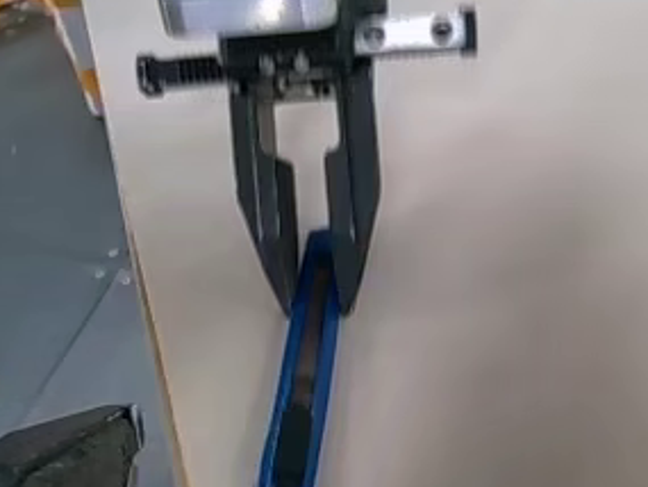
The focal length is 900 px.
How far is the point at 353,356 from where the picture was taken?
27.8 cm

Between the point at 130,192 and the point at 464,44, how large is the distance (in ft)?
0.435

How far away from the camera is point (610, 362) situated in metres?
0.266

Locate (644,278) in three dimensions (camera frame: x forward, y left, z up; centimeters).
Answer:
(28.8, -10.5, -1.1)

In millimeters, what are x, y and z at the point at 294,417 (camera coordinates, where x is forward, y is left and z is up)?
(244, 8, -48)

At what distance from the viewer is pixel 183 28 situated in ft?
0.717

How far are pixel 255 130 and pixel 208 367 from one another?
0.239 feet

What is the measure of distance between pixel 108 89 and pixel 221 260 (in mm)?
102

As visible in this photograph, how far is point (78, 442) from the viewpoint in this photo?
0.086 m

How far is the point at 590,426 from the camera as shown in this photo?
253mm

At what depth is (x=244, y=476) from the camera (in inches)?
9.97

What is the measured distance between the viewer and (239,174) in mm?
276

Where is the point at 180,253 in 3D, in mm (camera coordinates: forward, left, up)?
(311, 48, -4)

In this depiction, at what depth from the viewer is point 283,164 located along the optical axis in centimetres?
28.0

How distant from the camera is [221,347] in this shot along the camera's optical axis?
0.284 meters

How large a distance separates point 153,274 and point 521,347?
0.404 feet
